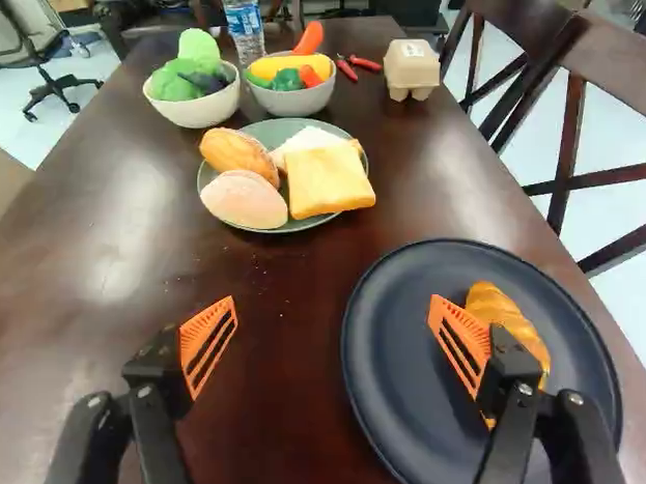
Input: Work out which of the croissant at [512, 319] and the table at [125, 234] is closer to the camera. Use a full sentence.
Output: The croissant at [512, 319] and the table at [125, 234] differ in depth, and the closer of them is the croissant.
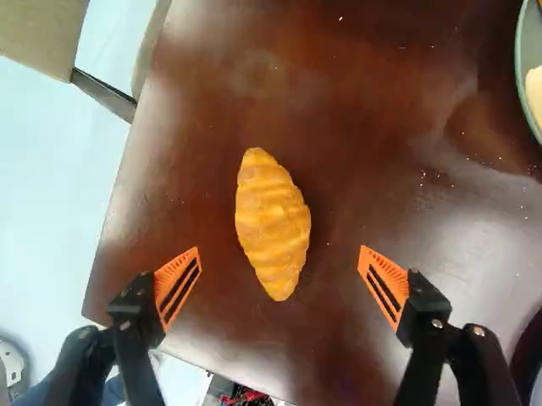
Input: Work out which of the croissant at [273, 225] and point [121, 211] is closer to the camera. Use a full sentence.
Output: The croissant at [273, 225] and point [121, 211] differ in depth, and the closer of them is the croissant at [273, 225].
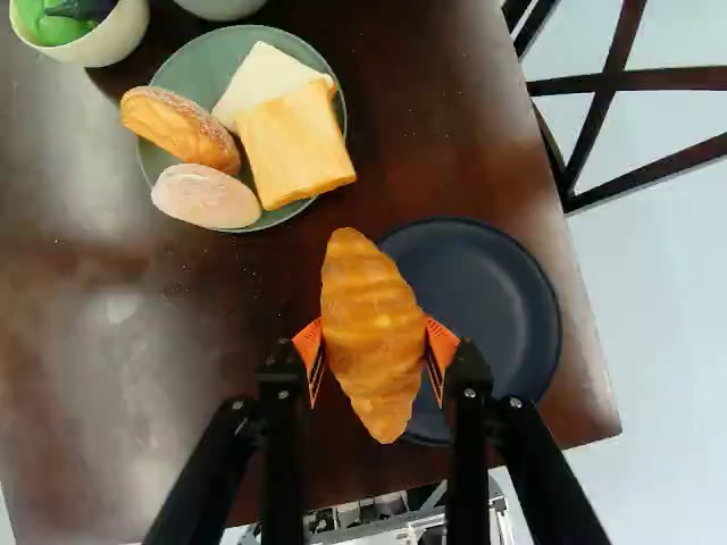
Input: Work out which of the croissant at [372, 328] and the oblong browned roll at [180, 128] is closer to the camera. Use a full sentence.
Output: The croissant at [372, 328] and the oblong browned roll at [180, 128] differ in depth, and the closer of them is the croissant.
